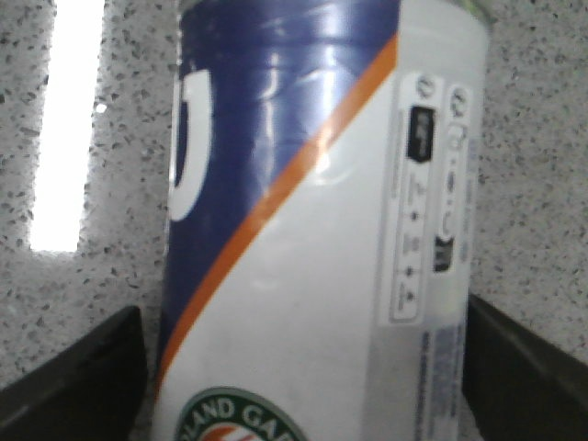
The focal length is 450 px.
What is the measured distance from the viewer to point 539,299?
17.8 cm

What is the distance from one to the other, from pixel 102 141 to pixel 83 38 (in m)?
0.030

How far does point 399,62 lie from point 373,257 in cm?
3.4

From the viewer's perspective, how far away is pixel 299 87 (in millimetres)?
76

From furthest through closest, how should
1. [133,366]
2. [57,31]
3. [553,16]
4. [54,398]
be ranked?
[553,16]
[57,31]
[133,366]
[54,398]

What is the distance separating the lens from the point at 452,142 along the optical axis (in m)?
0.086

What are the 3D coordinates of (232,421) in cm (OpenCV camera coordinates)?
(-1.0, 3.6, 7.8)

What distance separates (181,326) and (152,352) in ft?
0.218

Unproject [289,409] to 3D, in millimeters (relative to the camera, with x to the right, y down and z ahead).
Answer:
(0, 34, 77)

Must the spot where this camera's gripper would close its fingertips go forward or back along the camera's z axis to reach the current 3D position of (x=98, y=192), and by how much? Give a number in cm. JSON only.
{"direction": "forward", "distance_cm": 1.9}

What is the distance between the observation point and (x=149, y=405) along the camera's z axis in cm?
13.6

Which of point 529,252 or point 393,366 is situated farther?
point 529,252

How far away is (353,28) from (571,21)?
0.148 metres

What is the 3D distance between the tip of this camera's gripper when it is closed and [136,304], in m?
0.055

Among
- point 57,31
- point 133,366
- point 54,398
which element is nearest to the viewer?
point 54,398

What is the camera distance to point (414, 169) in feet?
0.267

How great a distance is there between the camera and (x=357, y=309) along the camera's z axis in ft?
0.259

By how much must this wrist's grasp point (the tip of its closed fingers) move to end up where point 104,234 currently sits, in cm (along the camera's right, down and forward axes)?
(-5.9, -2.4, 2.0)

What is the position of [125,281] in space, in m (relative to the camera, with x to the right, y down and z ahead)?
(-0.050, 0.022, 0.138)

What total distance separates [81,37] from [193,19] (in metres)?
0.069

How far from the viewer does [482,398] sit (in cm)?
10.1

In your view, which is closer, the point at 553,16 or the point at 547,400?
the point at 547,400

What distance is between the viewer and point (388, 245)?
0.263 feet

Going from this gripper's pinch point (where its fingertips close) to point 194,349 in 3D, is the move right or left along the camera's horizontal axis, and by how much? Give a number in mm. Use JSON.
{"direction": "left", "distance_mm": 20}

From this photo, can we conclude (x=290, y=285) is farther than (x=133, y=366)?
No

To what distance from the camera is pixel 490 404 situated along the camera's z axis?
3.84 inches

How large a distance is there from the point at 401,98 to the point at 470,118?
0.019 m
